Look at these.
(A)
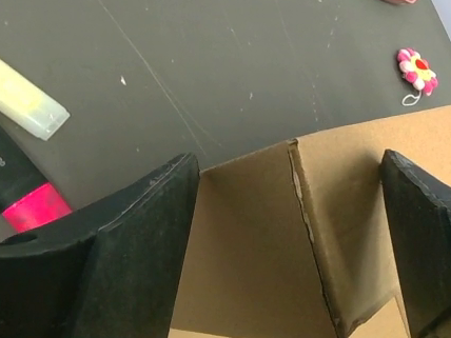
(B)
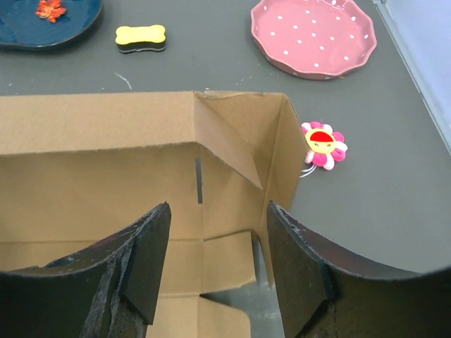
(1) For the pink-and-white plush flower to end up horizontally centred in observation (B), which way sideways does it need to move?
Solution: Left.
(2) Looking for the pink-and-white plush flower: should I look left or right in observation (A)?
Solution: Right.
